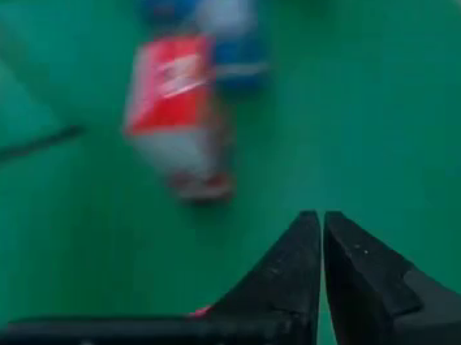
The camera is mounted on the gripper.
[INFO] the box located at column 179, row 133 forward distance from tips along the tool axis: 14.7 cm
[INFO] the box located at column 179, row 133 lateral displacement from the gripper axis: 7.3 cm to the left
